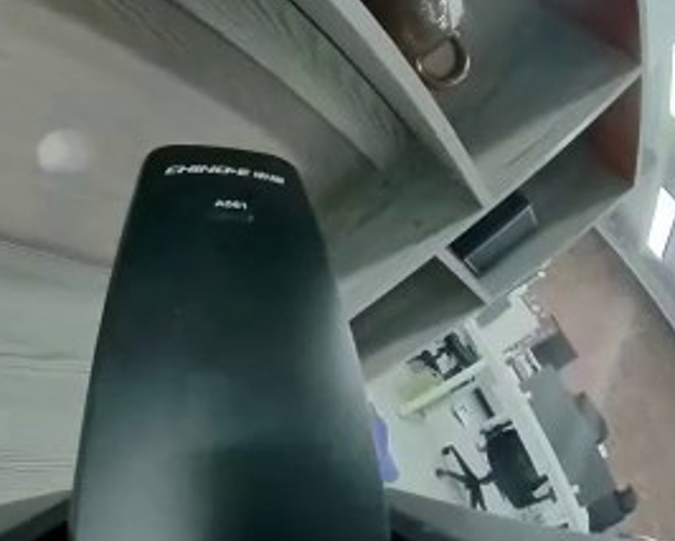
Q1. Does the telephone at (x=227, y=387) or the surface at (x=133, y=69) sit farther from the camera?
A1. The surface at (x=133, y=69).

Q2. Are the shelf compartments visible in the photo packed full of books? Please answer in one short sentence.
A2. No, the visible shelf compartments are not packed full of books.

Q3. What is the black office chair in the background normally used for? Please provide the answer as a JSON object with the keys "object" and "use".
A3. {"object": "office chair", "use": "sitting, typically while working at a desk"}

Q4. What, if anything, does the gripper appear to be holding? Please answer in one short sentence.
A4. The gripper appears to be holding a smooth black object with a rounded end and white lettering, resembling a telephone handset.

